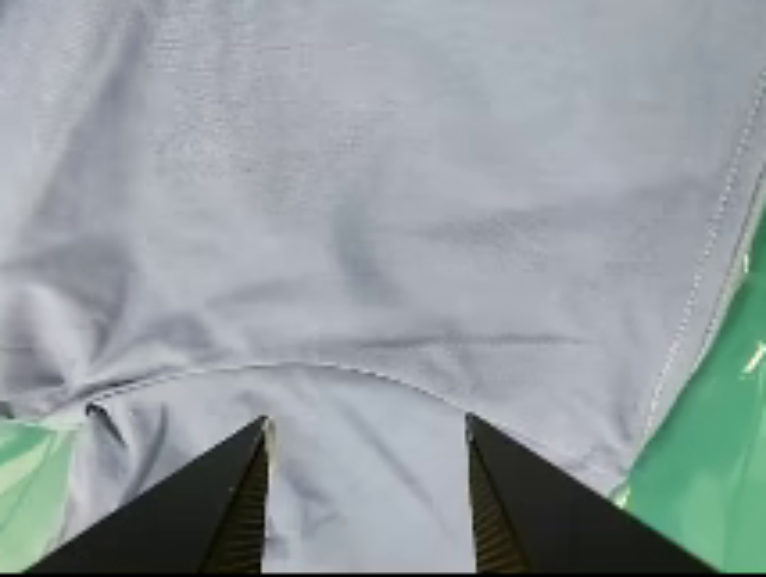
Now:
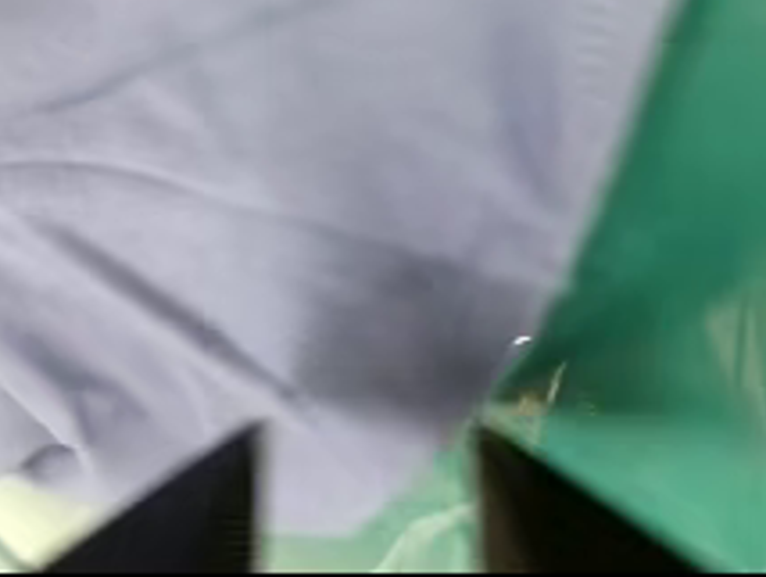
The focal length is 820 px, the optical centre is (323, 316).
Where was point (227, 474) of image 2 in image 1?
on the gripper
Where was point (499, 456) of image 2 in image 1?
on the gripper
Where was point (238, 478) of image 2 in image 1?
on the gripper
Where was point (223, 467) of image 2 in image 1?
on the gripper
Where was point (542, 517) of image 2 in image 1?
on the gripper
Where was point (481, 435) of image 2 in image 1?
on the gripper
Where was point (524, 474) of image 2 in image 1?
on the gripper
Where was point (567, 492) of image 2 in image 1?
on the gripper
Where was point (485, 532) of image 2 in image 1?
on the gripper
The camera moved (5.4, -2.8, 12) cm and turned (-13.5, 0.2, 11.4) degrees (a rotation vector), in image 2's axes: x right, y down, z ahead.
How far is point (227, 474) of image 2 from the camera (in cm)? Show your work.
Match in image 1: it moves with the camera, so can't triangulate
Depth: about 13.6 cm
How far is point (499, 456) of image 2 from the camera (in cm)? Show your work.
Match in image 1: it moves with the camera, so can't triangulate
Depth: about 14.5 cm
